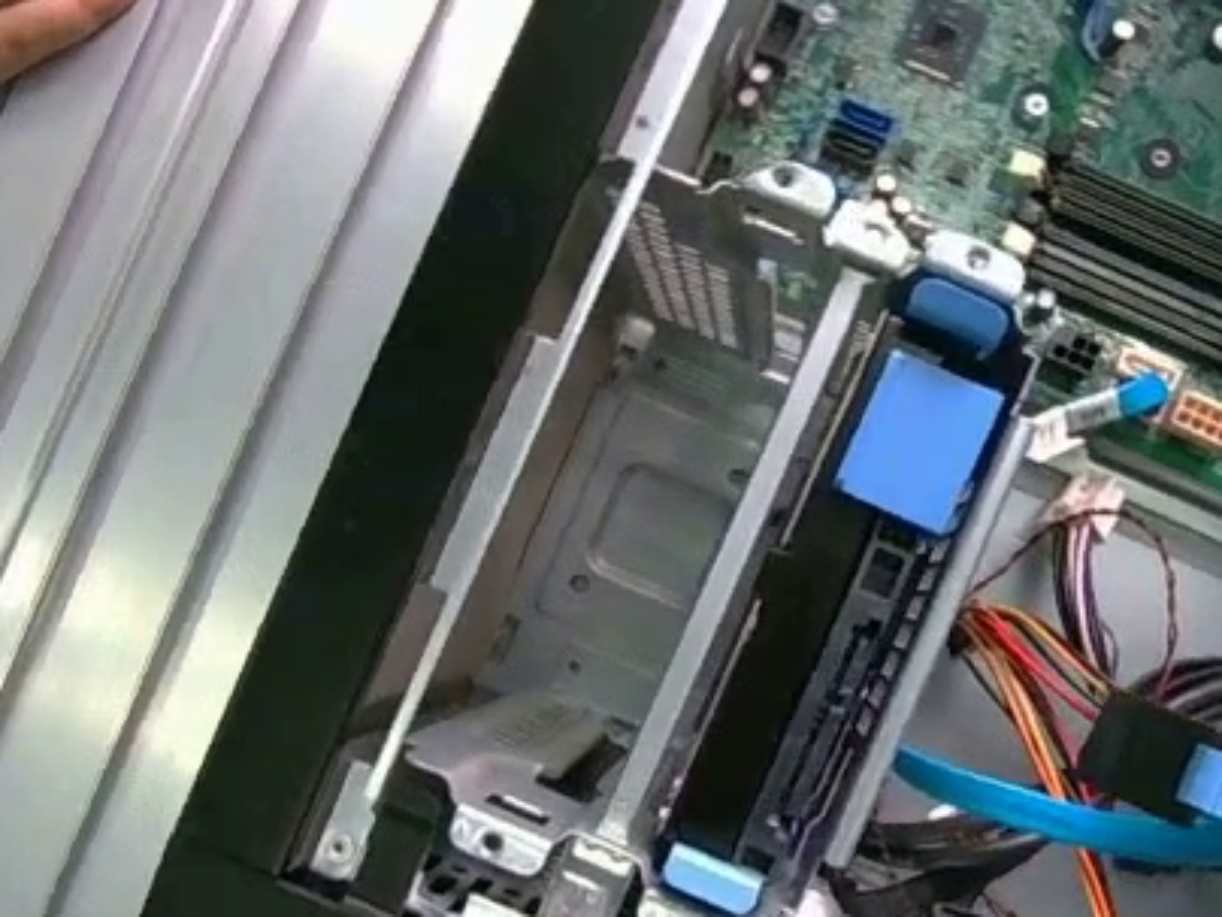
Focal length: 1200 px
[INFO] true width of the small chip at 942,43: 2.1 cm
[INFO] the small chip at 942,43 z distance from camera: 35.1 cm
